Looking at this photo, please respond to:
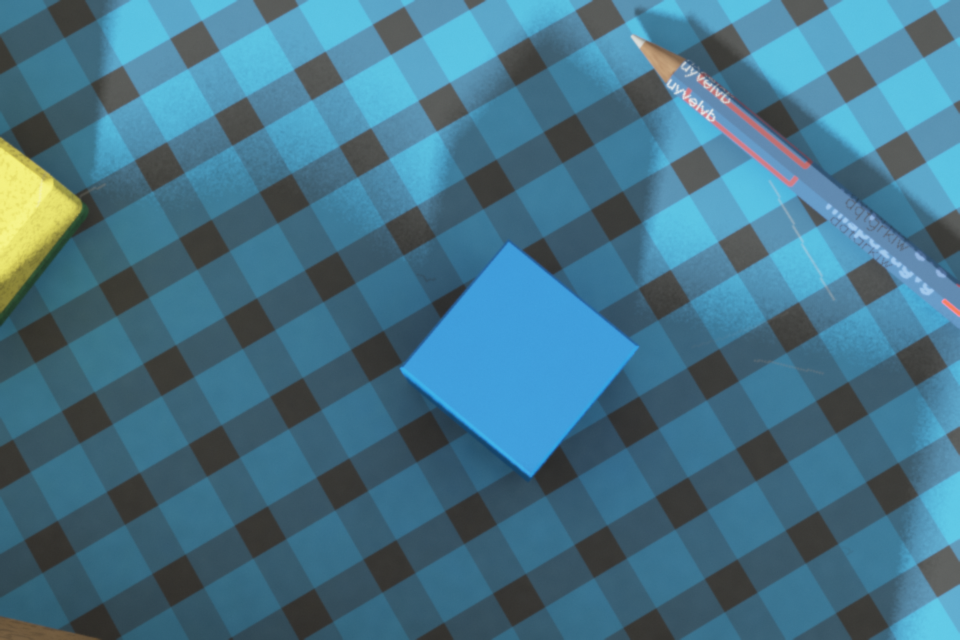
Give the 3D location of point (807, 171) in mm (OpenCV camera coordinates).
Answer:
(84, -38, 436)

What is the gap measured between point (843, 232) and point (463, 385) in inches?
4.37

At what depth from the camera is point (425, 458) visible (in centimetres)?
43.6

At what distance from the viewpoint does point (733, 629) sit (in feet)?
1.410

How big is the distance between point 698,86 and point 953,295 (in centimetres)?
8.4

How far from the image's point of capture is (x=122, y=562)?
43.4 cm

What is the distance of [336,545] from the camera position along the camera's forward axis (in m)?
0.434

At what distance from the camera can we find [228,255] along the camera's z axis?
0.444 m

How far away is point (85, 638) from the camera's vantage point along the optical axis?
1.396ft

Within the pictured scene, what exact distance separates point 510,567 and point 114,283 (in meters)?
0.126

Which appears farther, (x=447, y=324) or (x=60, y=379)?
(x=60, y=379)

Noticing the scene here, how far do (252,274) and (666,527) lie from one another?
12.5 centimetres

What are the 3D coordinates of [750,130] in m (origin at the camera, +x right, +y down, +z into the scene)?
(0.069, -0.049, 0.437)

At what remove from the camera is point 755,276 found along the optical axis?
0.441 meters

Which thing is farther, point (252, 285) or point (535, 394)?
point (252, 285)

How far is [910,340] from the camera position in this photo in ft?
1.440

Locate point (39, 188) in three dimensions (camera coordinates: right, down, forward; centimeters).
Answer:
(-10.5, -3.1, 40.7)

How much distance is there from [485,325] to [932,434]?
12.3 centimetres

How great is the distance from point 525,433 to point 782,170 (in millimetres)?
101

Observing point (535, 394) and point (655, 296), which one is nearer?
point (535, 394)

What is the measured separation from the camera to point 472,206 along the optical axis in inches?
17.50
